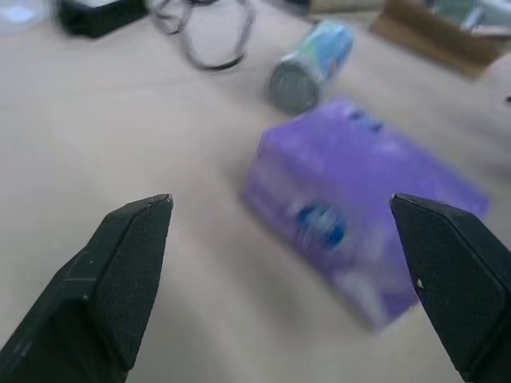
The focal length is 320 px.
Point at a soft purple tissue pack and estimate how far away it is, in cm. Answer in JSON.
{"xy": [327, 171], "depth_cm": 16.1}
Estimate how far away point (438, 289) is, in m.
0.075
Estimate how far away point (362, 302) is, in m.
0.165
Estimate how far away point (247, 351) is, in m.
0.139
